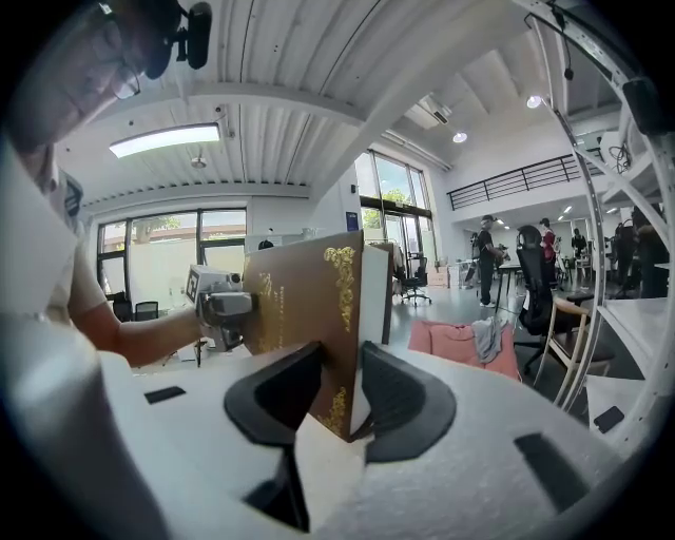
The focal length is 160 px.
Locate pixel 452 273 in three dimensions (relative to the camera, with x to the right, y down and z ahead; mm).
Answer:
(3447, 293, 4206)

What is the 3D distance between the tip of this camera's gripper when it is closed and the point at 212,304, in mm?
215

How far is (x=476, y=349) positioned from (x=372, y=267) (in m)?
1.112

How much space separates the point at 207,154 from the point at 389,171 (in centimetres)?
487.3

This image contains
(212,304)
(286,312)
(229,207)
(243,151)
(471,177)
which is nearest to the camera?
(286,312)

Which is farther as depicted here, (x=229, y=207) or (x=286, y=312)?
(x=229, y=207)

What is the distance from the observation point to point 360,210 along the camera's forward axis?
11.958 feet

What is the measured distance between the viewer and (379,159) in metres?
4.442

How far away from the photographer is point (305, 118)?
1.352 metres

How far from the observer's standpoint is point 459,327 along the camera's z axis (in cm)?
83.4

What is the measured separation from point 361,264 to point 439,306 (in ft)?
11.371

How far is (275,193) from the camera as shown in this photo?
8.828 feet

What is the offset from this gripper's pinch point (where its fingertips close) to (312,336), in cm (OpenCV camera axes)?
(-1.3, 0.1, 0.5)

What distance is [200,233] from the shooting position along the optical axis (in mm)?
2379

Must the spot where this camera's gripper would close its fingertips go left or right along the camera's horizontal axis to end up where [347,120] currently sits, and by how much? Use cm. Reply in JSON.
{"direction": "right", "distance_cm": 9.1}

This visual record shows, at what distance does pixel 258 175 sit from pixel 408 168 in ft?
17.028

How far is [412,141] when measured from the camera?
164.35 inches

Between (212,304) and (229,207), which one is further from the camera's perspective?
(229,207)

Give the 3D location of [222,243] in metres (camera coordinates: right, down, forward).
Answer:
(-2.194, -0.392, 2.571)

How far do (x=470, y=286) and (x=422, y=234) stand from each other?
2309 millimetres

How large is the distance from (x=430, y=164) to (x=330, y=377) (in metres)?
7.388

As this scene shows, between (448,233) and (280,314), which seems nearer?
(280,314)

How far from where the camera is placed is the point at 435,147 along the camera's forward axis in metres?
4.804

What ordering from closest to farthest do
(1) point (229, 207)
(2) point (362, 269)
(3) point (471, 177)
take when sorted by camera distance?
1. (2) point (362, 269)
2. (1) point (229, 207)
3. (3) point (471, 177)

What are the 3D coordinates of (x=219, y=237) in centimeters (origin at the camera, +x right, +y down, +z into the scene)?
(-224.4, -49.4, 256.1)

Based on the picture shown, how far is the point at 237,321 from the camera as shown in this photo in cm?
23.2

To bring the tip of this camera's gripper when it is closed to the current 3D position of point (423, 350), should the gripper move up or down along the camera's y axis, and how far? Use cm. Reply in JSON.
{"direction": "down", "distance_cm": 48.7}
